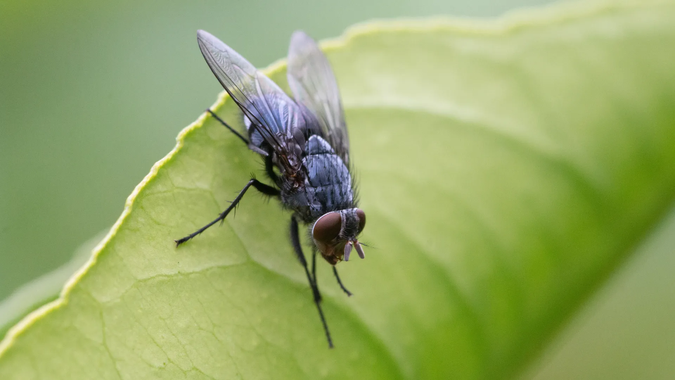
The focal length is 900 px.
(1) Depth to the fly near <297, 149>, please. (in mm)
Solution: 46 millimeters
